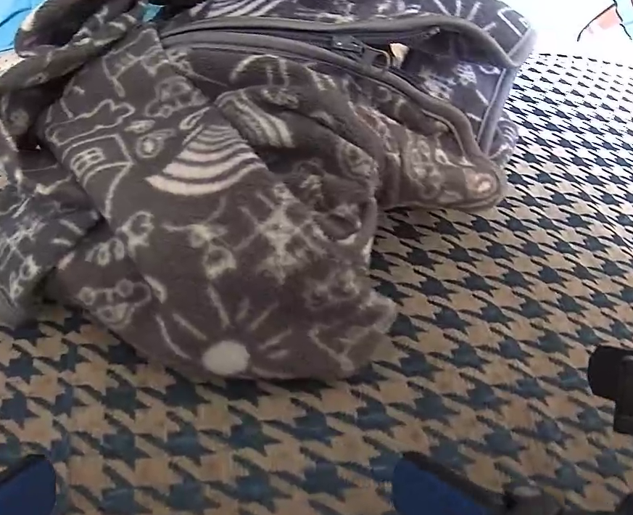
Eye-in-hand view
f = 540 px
Question: Depth check: which is nearer the camera, the spot at pixel (192, 196) or the spot at pixel (568, 204)?
Answer: the spot at pixel (192, 196)

Question: Find the real distance, not the image one, between the spot at pixel (106, 13) and the spot at pixel (139, 188). Measure in centimeters.
Answer: approximately 10.6 centimeters

Question: I need to know which is nearer the camera, the spot at pixel (562, 154) or the spot at pixel (139, 188).
Answer: the spot at pixel (139, 188)

Question: Going by depth from the camera, is the spot at pixel (106, 13) the nearer one relative to the spot at pixel (548, 273)?
Answer: yes

Question: How far off is the spot at pixel (385, 202) from whoever took this picture? Measure in centimeters.
Answer: approximately 24.3 centimeters

Question: The spot at pixel (192, 196) to the spot at pixel (385, 202), how far? Measure in centimeters.
Answer: approximately 9.1 centimeters

